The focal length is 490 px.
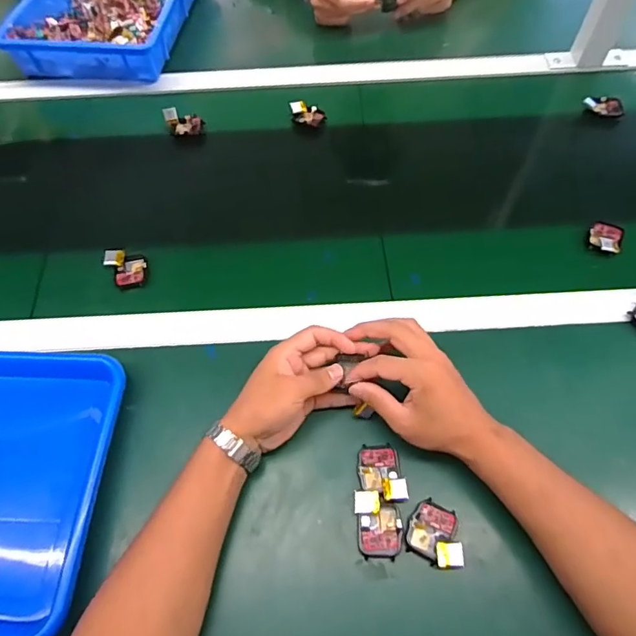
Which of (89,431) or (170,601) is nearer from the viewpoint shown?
(170,601)

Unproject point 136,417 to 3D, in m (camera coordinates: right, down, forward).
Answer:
(-0.181, 0.100, 0.485)

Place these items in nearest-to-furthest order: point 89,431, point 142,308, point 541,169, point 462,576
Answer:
point 462,576 → point 89,431 → point 142,308 → point 541,169

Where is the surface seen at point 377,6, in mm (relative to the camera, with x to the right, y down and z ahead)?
(93, -490, 764)

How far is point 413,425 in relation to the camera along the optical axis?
0.413m

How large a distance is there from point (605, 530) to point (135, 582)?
35.4 centimetres

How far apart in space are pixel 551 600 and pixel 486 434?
0.466 feet

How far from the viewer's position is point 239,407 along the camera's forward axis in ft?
1.401

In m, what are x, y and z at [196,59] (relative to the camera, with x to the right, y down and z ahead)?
(-0.194, -0.412, 0.775)

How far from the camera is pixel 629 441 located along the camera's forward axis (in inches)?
18.67

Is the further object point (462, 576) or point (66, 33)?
point (66, 33)

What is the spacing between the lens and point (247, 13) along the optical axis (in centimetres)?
83.3

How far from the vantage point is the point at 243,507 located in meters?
0.442

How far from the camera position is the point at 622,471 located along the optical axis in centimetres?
46.4

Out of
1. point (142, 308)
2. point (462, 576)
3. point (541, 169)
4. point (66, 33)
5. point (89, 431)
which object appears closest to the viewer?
point (462, 576)

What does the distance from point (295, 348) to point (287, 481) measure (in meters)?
0.125

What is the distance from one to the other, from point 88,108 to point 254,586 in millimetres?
717

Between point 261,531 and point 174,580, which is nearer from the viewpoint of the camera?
point 174,580

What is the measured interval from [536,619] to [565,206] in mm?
772

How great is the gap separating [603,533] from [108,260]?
54.7 cm

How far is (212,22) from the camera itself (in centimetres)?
82.4

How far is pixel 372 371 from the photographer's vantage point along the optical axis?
426 mm

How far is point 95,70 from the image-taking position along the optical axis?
2.401ft
